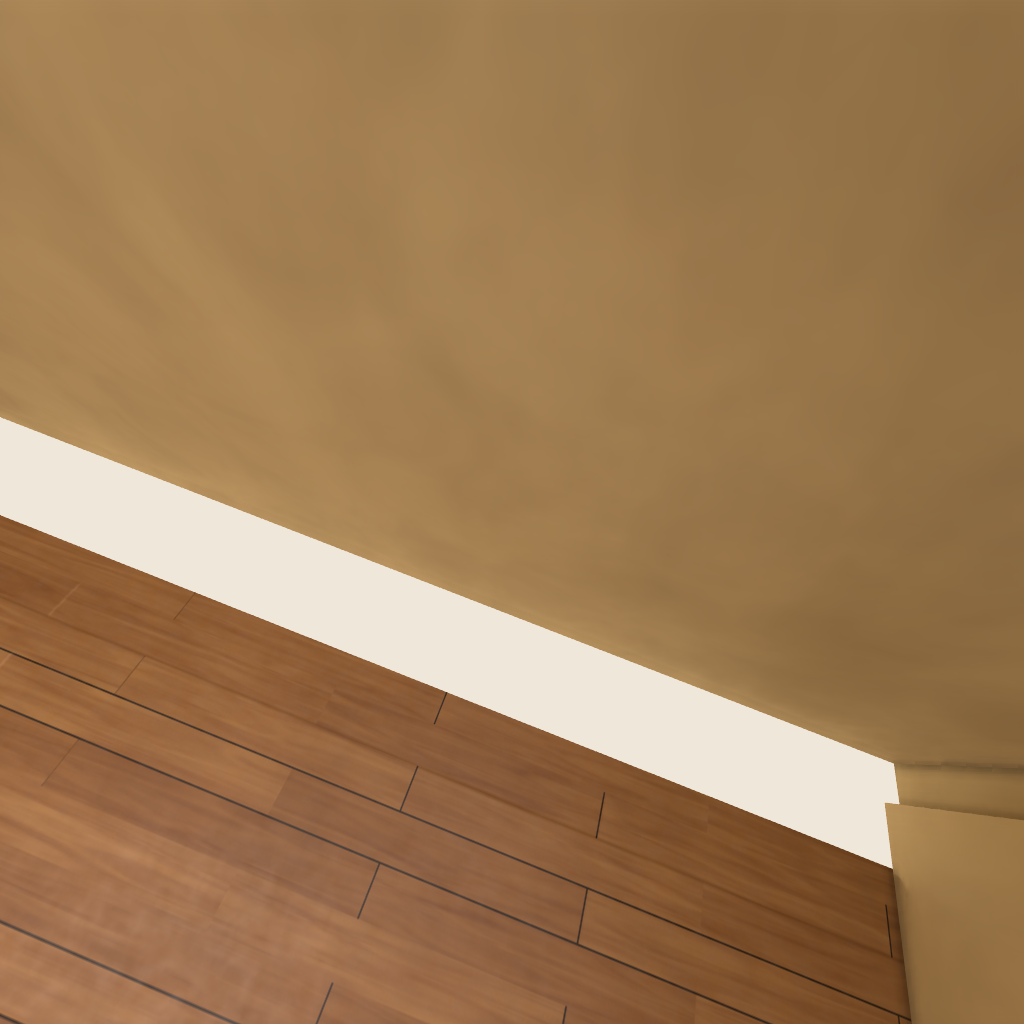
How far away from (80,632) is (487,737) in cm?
143.7

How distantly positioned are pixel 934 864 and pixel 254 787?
2178 mm

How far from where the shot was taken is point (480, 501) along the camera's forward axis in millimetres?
1016

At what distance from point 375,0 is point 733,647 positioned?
1.45 meters

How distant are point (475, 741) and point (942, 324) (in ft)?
4.98

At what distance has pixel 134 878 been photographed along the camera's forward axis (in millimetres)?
1137

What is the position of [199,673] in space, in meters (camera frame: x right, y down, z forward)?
(-1.063, 0.549, 1.398)

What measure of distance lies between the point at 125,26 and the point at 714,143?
2.096ft

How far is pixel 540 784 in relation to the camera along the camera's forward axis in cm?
139.3

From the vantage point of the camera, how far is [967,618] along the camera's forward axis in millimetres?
782

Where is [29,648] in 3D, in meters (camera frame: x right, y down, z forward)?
(-1.594, 0.451, 1.358)

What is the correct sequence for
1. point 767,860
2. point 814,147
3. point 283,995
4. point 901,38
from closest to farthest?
point 901,38 < point 814,147 < point 283,995 < point 767,860

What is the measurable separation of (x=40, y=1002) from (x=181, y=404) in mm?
1521

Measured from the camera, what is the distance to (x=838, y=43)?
30.8 cm

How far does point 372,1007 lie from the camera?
1089 mm

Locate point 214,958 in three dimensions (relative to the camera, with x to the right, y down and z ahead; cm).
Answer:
(-78.7, 118.1, 108.8)

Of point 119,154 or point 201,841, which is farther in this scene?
point 201,841

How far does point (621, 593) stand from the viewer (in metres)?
1.18

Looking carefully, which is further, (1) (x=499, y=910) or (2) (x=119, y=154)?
(1) (x=499, y=910)

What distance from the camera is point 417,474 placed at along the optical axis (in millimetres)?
1010

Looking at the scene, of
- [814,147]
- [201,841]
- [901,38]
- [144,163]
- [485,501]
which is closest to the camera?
[901,38]

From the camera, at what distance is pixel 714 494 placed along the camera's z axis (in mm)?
733

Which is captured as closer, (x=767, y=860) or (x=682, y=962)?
(x=682, y=962)
